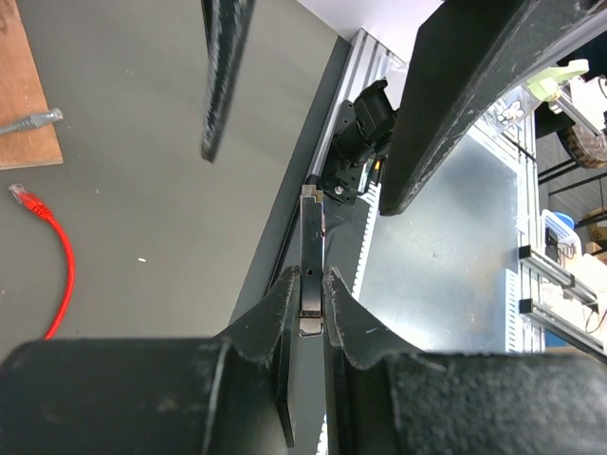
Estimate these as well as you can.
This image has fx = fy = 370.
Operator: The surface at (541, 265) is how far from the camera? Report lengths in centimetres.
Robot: Its depth is about 79.8 cm.
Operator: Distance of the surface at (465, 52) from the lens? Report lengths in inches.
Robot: It's about 4.2 in away.
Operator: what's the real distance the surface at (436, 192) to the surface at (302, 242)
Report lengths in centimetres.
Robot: Approximately 64.0 cm.
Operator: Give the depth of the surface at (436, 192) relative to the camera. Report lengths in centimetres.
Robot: It's 71.4 cm away.
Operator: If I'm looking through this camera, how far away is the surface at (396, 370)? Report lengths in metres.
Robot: Around 0.034 m.
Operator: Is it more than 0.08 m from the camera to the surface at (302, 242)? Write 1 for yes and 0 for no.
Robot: 1
